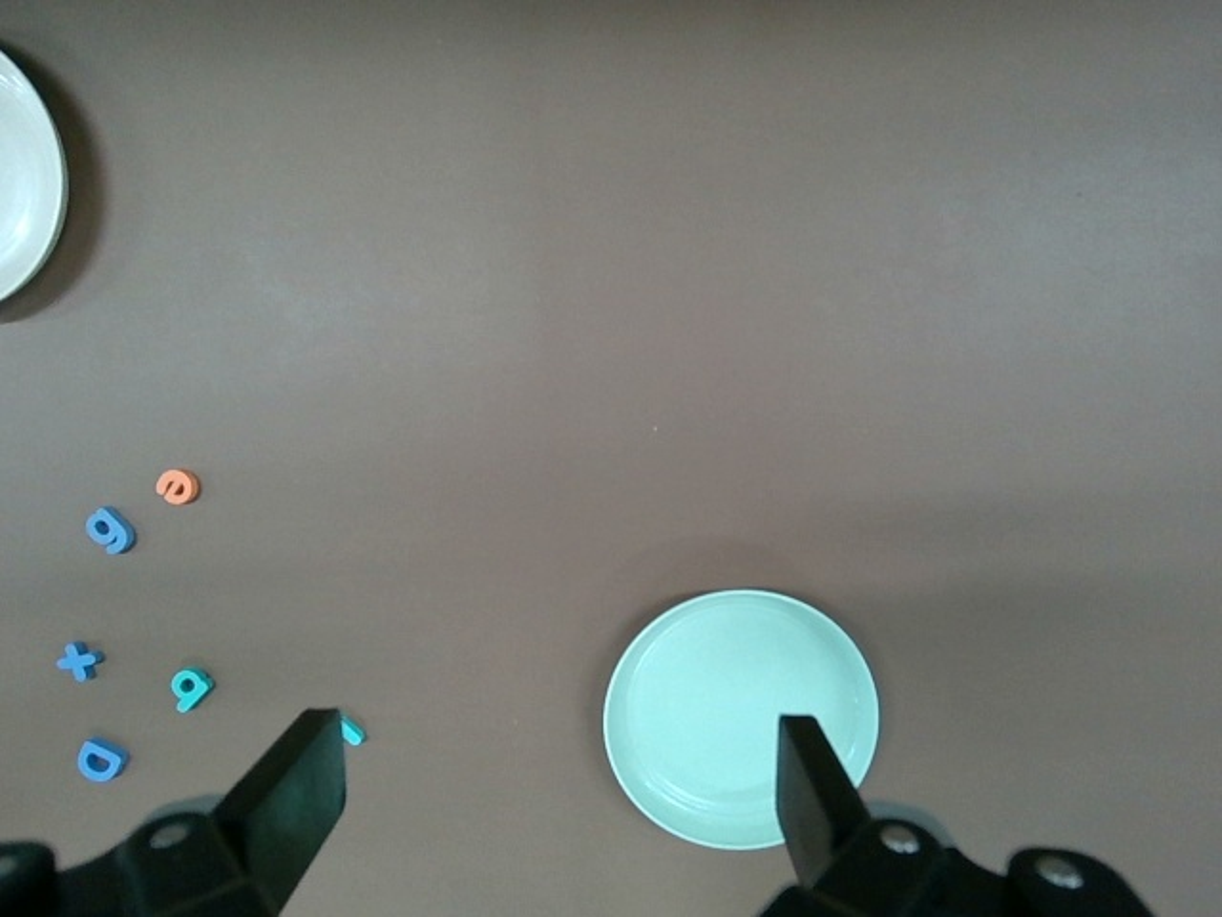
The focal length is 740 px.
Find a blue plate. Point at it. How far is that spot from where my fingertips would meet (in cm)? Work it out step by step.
Where the fingertips would meet: pixel (566, 730), depth: about 16.4 cm
Blue plate: pixel (707, 679), depth: about 55.0 cm
Ahead = object depth - fingertip depth = 55.0 - 16.4 = 38.6 cm
Right of the fingertips: about 7.9 cm
Down from the fingertips: about 10.3 cm
Total distance = sqrt(ahead^2 + right^2 + down^2) = sqrt(38.6^2 + 7.9^2 + 10.3^2) = 40.7 cm
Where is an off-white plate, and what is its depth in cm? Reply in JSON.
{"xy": [31, 153], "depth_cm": 50.0}
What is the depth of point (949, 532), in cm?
53.5
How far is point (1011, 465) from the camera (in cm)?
52.8
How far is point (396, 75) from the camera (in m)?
0.51
